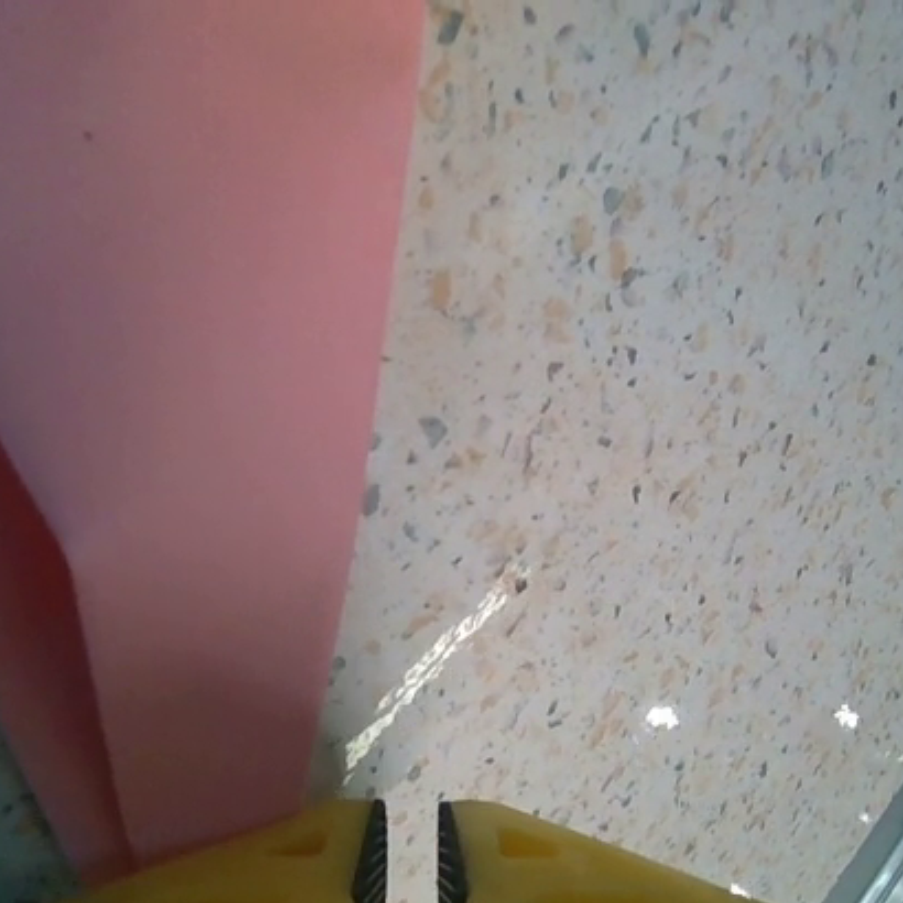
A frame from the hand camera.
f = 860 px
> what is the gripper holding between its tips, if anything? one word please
nothing
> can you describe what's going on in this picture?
a yellow gripper with dark ridged tips is pointed at a pale speckled surface with tan and grey flecks. a big pink sheet that looks folded covers the left side. some bright light reflections show up on the shiny surface.
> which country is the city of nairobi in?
nairobi is in kenya.
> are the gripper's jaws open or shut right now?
slightly open
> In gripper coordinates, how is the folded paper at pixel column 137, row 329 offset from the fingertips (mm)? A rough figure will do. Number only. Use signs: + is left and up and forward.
(20, 58, -7)
